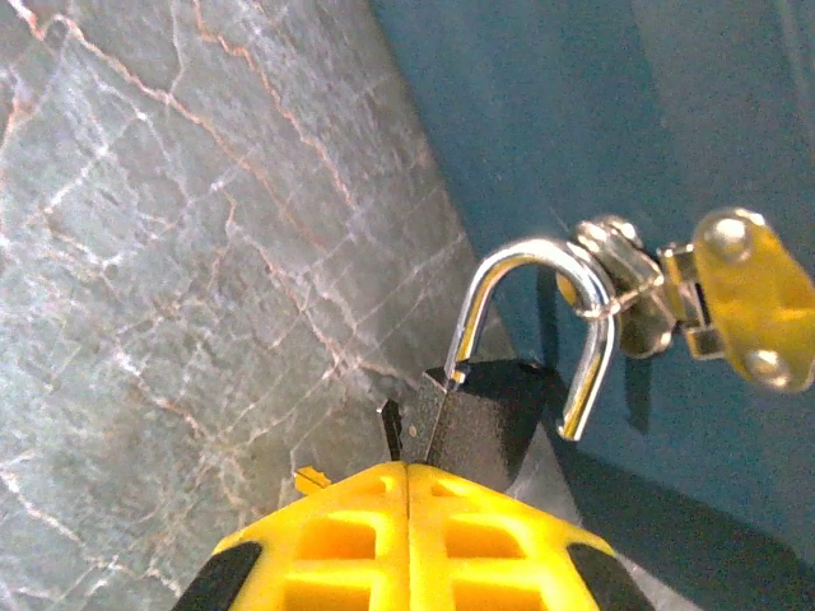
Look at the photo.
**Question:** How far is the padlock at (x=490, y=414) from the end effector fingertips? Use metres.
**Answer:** 0.020 metres.

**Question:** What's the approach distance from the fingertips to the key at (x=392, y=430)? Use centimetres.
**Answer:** 1.7 centimetres.

